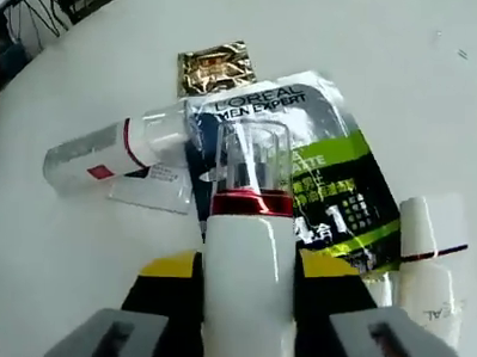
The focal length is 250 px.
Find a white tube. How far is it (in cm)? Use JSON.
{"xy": [237, 251], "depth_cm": 8.8}
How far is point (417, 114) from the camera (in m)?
0.170
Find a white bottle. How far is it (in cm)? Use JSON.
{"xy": [133, 143], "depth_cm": 13.7}
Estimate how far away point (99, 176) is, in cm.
14.5
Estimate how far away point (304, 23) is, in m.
0.238
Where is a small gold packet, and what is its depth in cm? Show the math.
Pixel: (219, 68)
Edges: (178, 77), (250, 61)
Apparent span = √((250 - 178)² + (77 - 61)²) = 74 px
Real span ≈ 6.4 cm
Depth = focal length × real span / apparent span = 250 × 6.4 / 74 = 21.6 cm
